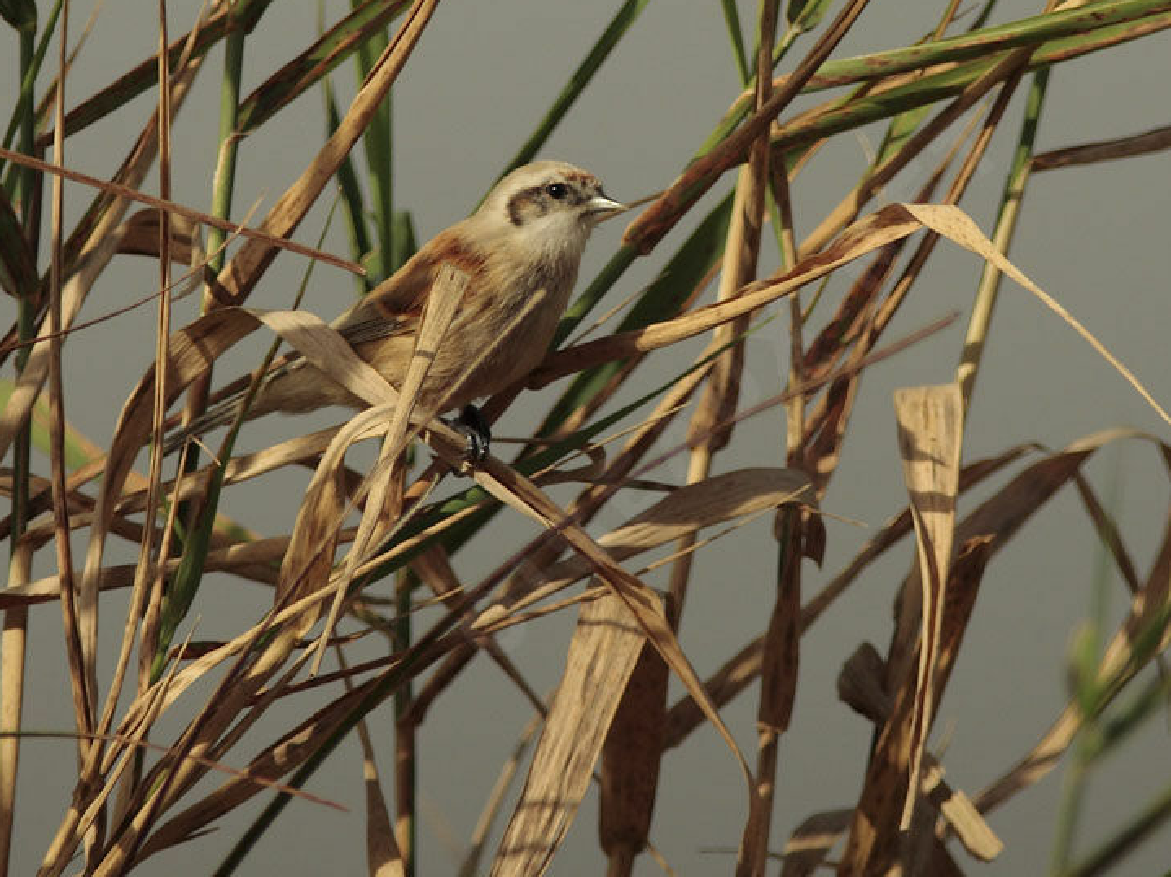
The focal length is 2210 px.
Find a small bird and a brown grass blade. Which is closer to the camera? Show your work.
Small bird: pixel (487, 308), depth ~ 48.0 cm
Brown grass blade: pixel (934, 536), depth ~ 40.2 cm
Depths: 40.2 < 48.0
Answer: brown grass blade
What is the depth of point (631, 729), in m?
0.440
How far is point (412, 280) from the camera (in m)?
0.465
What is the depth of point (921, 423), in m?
0.417
